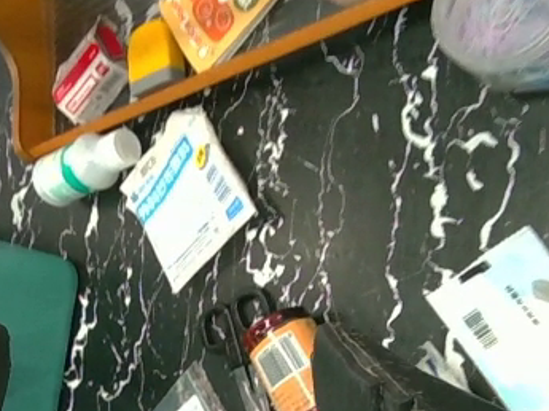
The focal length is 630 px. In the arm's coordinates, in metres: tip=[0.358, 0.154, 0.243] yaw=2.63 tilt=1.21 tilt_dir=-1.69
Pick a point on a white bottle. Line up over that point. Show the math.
White bottle: at (81, 169)
Spot straight below the gripper: (487, 349)
Offset right in the picture ≈ -0.279 m
Offset up in the picture ≈ 0.145 m
Picture right, in the arm's axes = (cos(yaw), sin(yaw)) = (cos(2.63), sin(2.63)) = (-0.872, 0.490)
Picture up, in the arm's axes = (-sin(yaw), cos(yaw)) = (-0.490, -0.872)
Move = offset right × picture right + offset up × picture up = -0.279 × (-0.872, 0.490) + 0.145 × (-0.490, -0.872) = (0.172, -0.263) m
New position = tip + move = (0.358, 0.154) + (0.172, -0.263) = (0.530, -0.109) m
Length of the move = √(0.172² + (-0.263)²) = 0.314 m
Lined up before moving (within 0.02 m)? 0.314 ≥ 0.02, so no
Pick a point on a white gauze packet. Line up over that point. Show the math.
White gauze packet: at (186, 193)
Spot straight below the gripper: (487, 349)
Offset right in the picture ≈ -0.190 m
Offset up in the picture ≈ 0.114 m
Picture right, in the arm's axes = (cos(yaw), sin(yaw)) = (cos(2.63), sin(2.63)) = (-0.872, 0.490)
Picture up, in the arm's axes = (-sin(yaw), cos(yaw)) = (-0.490, -0.872)
Move = offset right × picture right + offset up × picture up = -0.190 × (-0.872, 0.490) + 0.114 × (-0.490, -0.872) = (0.110, -0.193) m
New position = tip + move = (0.358, 0.154) + (0.110, -0.193) = (0.468, -0.039) m
Length of the move = √(0.110² + (-0.193)²) = 0.222 m
Lined up before moving (within 0.02 m)? 0.222 ≥ 0.02, so no
